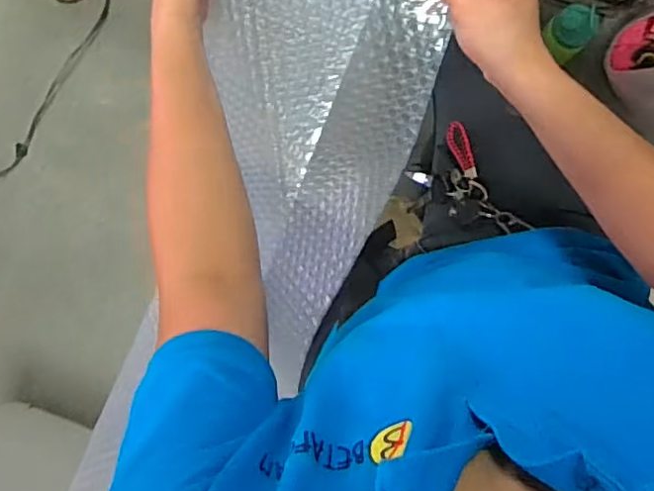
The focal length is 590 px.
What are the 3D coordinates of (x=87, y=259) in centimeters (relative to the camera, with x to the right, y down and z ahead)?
(-56.8, 3.4, 143.3)

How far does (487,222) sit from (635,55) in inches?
27.42

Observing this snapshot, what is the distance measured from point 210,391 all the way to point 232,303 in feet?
0.273

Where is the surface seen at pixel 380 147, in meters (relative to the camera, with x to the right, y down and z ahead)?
(0.045, -0.082, 0.488)

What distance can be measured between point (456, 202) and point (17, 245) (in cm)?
116.5

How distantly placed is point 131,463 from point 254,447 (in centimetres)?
6.0

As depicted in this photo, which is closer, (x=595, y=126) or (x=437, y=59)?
(x=595, y=126)

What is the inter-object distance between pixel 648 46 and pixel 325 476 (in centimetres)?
101.8

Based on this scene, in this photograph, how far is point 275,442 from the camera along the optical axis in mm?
302

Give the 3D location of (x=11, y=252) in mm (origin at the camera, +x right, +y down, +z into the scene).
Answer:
(-715, 16, 1376)

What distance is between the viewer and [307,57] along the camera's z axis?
1.466 ft

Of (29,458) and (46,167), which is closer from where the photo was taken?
(29,458)

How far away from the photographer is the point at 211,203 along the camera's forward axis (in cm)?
41.7

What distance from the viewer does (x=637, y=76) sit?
1.031 m

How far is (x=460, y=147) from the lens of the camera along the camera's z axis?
583 mm

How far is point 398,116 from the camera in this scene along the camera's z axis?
1.537 ft

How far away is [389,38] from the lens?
0.441 m

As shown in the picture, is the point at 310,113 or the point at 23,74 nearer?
the point at 310,113

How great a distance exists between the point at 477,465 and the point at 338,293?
0.275 meters

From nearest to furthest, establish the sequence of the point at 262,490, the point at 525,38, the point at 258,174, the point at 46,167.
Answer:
the point at 262,490 → the point at 525,38 → the point at 258,174 → the point at 46,167

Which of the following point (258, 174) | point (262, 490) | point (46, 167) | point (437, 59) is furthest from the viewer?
point (46, 167)

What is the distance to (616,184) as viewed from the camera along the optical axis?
1.259ft

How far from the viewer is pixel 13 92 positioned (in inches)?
58.80
